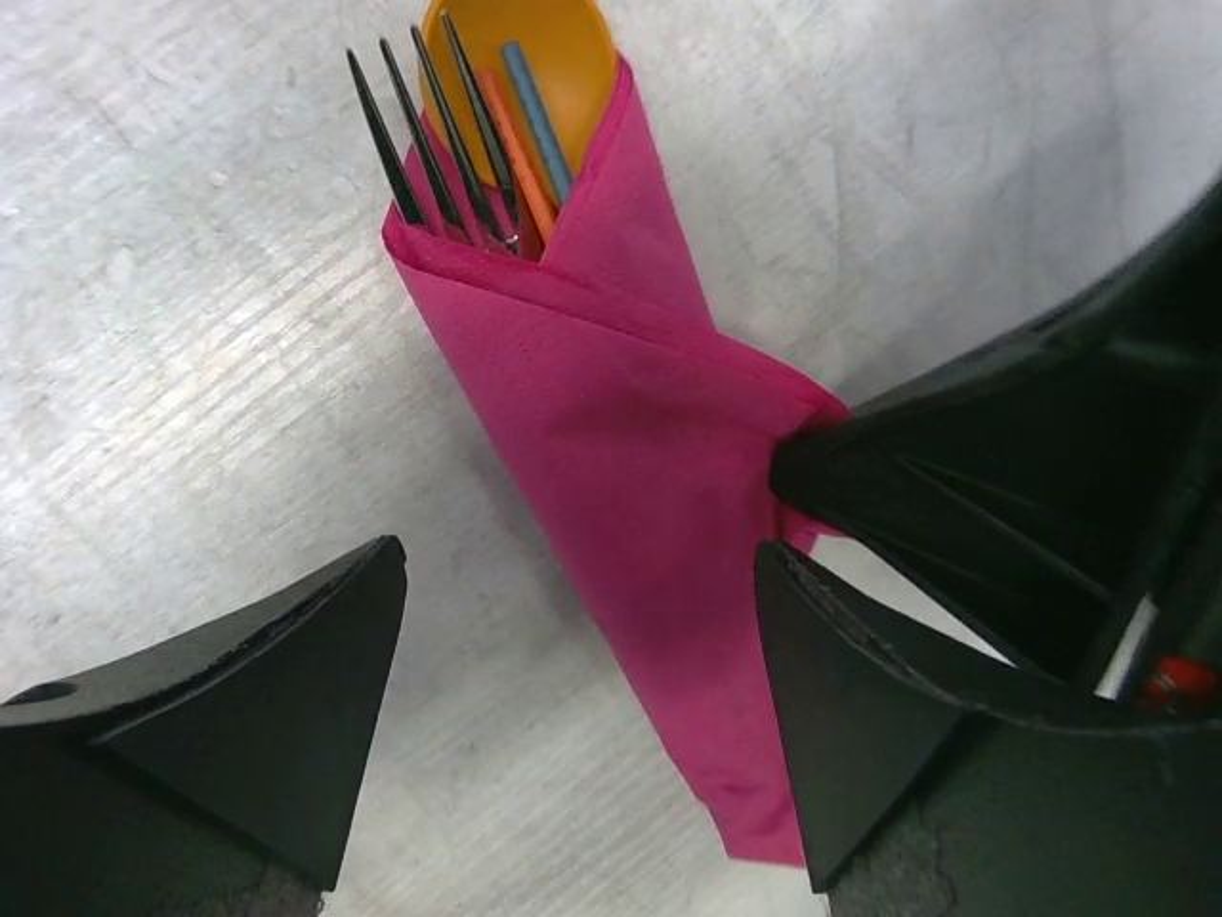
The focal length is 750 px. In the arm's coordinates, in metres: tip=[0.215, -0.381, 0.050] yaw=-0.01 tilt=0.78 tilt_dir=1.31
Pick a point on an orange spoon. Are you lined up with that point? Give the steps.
Orange spoon: at (564, 48)
Going straight down, the gripper lands at: (564, 531)
Offset right in the picture ≈ 0.000 m
Offset up in the picture ≈ 0.104 m
Picture right, in the arm's axes = (cos(yaw), sin(yaw)) = (cos(-0.01), sin(-0.01)) = (1.000, -0.010)
Picture up, in the arm's axes = (-sin(yaw), cos(yaw)) = (0.010, 1.000)
Move = offset right × picture right + offset up × picture up = 0.000 × (1.000, -0.010) + 0.104 × (0.010, 1.000) = (0.001, 0.104) m
New position = tip + move = (0.215, -0.381) + (0.001, 0.104) = (0.216, -0.277) m
Distance to move = √(0.001² + 0.104²) = 0.104 m
Lined up (within 0.02 m)? 0.104 ≥ 0.02, so no
